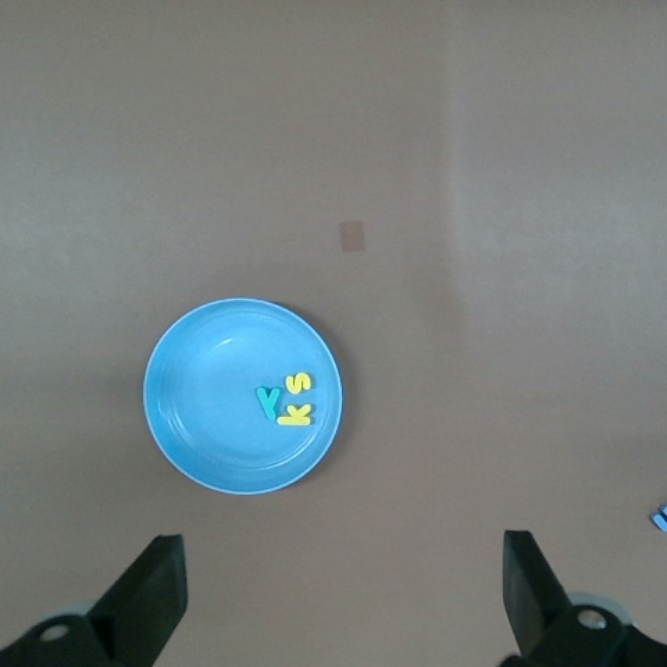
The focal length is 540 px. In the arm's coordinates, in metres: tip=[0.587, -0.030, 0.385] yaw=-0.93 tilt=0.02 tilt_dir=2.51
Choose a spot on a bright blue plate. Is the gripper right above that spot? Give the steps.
Bright blue plate: at (182, 403)
Spot straight below the gripper: (378, 364)
Error right in the picture: about -0.202 m
Error up in the picture: about -0.035 m
Picture right, in the arm's axes = (cos(yaw), sin(yaw)) = (cos(-0.93), sin(-0.93)) = (0.598, -0.802)
Picture up, in the arm's axes = (-sin(yaw), cos(yaw)) = (0.802, 0.598)
Move = error right * picture right + error up * picture up = -0.202 * (0.598, -0.802) + (-0.035) * (0.802, 0.598) = (-0.149, 0.141) m
Goal = tip + move = (0.587, -0.030) + (-0.149, 0.141) = (0.438, 0.111) m
Length of the move = sqrt((-0.149)^2 + 0.141^2) = 0.205 m
Lined up (within 0.02 m)? 0.205 >= 0.02, so no
